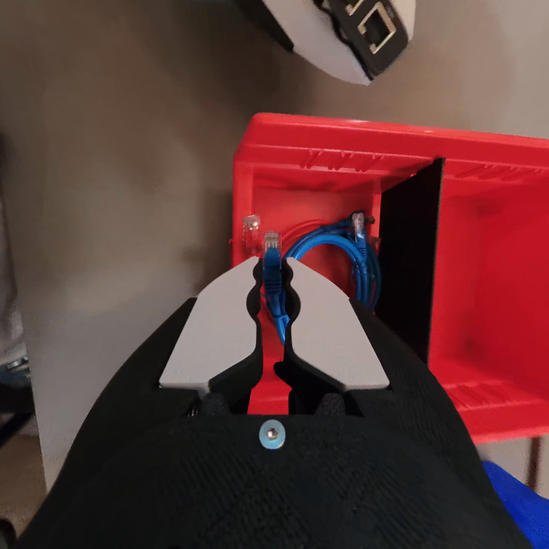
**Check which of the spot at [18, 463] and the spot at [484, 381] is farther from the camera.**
The spot at [18, 463]

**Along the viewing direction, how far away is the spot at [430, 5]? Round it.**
23 cm

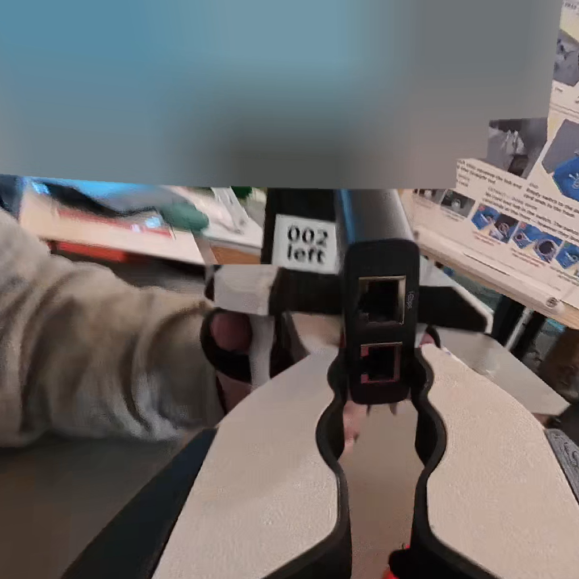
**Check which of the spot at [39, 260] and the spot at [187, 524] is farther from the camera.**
The spot at [39, 260]

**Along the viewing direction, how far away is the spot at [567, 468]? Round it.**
7 cm

